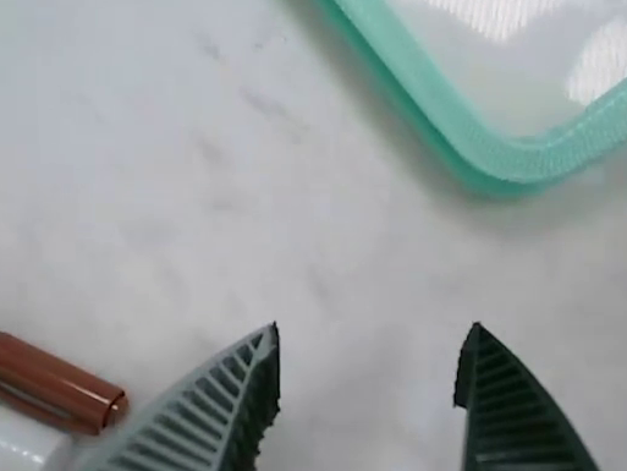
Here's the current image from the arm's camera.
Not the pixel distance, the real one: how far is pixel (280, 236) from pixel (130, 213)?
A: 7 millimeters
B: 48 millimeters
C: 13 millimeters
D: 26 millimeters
B
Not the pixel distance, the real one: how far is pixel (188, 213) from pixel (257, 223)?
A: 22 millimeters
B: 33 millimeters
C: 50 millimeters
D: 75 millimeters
A
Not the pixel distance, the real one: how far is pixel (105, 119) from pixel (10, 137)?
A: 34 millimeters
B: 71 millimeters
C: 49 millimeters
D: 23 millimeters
A
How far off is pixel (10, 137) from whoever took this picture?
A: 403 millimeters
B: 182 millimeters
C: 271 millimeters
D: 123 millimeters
B
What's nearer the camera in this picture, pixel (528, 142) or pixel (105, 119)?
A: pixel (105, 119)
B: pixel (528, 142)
B
